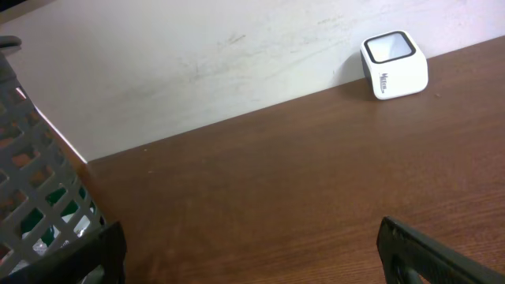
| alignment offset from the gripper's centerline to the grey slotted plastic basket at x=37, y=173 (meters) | 0.197 left, then 0.055 down |
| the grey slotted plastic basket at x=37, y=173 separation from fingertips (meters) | 0.240 |
